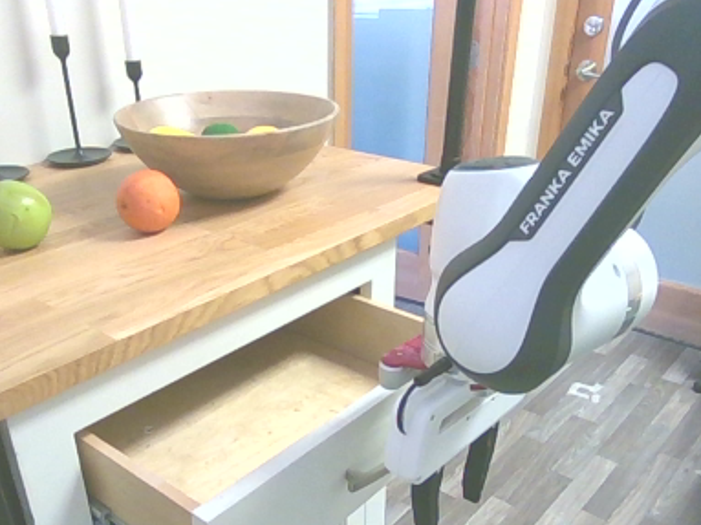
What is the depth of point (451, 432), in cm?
61.2
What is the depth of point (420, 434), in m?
0.572
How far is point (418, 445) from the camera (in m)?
0.575
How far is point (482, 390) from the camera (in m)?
0.612
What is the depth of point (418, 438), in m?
0.573
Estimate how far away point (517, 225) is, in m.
0.430
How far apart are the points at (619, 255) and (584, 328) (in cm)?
7.3
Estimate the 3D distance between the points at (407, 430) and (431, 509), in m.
0.109
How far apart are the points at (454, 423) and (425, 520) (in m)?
0.107
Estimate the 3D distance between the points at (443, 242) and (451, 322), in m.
0.116
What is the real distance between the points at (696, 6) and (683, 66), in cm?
2.8
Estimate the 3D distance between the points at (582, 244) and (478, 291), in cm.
7.0
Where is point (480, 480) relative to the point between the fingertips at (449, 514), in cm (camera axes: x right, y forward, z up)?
3.3, 0.9, 3.3
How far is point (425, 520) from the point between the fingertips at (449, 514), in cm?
5.7
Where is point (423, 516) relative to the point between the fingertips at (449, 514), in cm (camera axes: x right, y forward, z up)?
-3.3, -4.9, 1.0
